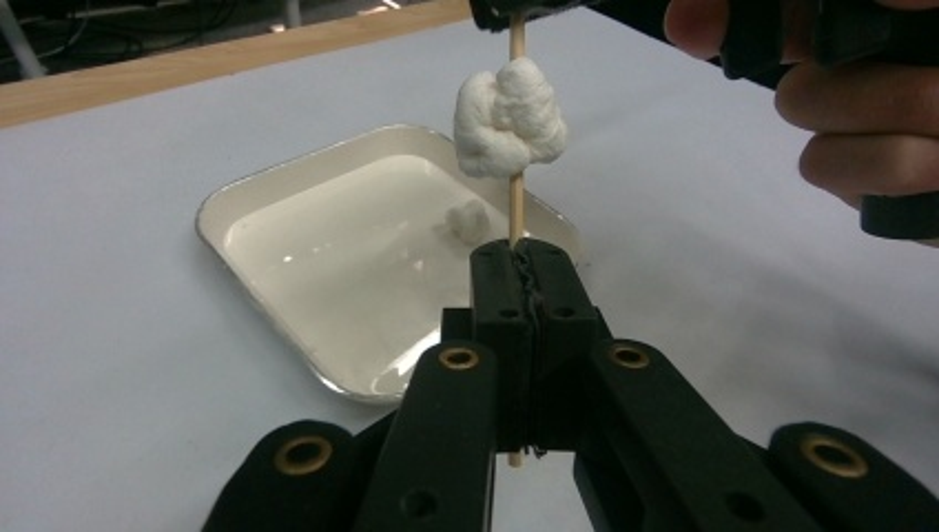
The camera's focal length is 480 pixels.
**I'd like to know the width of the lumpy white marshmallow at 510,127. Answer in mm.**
28

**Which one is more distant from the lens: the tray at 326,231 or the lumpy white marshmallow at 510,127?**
tray

